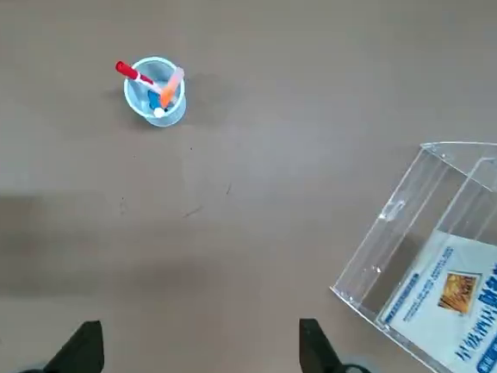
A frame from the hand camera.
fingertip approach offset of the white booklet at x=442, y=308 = 294 millimeters.
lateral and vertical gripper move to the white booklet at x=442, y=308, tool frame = Right by 314 millimeters and down by 125 millimeters.
